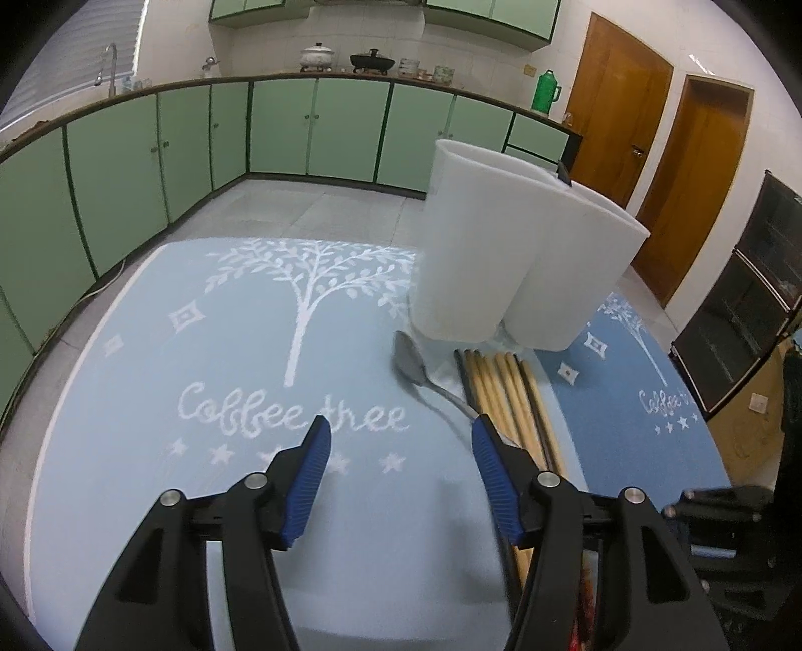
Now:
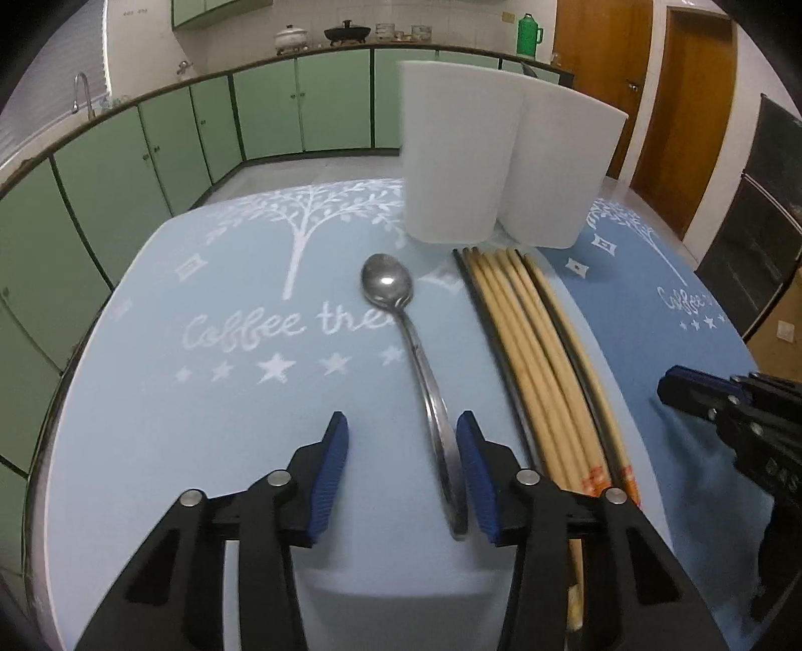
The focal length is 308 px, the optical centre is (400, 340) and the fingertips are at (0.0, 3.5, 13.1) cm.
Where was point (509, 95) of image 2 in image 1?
[542, 205]
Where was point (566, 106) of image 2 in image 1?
[595, 223]
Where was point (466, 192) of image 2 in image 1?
[481, 298]
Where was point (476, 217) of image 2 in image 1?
[485, 319]
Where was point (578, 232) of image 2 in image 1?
[576, 336]
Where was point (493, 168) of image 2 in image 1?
[512, 278]
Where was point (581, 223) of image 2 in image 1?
[579, 330]
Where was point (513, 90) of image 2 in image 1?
[546, 200]
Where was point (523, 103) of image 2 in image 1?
[553, 214]
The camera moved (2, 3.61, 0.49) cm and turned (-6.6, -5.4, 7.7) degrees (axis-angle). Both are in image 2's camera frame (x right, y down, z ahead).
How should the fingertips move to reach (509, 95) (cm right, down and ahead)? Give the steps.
In image 1: (542, 205)
Lens distortion: too large to triangulate
Estimated depth ≈ 11.6 cm
Right of the camera ≈ 5.7 cm
Down from the camera ≈ -12.9 cm
From the fingertips = (right, down, depth) − fingertips = (5.7, -12.9, 11.6) − (0.0, 3.5, 13.1) = (5.7, -16.4, -1.5) cm
Would closing now pinch that exact spot? no
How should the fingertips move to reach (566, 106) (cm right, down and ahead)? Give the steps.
In image 1: (595, 223)
Lens distortion: too large to triangulate
Estimated depth ≈ 11.7 cm
Right of the camera ≈ 9.4 cm
Down from the camera ≈ -13.3 cm
From the fingertips = (right, down, depth) − fingertips = (9.4, -13.3, 11.7) − (0.0, 3.5, 13.1) = (9.4, -16.8, -1.4) cm
Would closing now pinch that exact spot? no
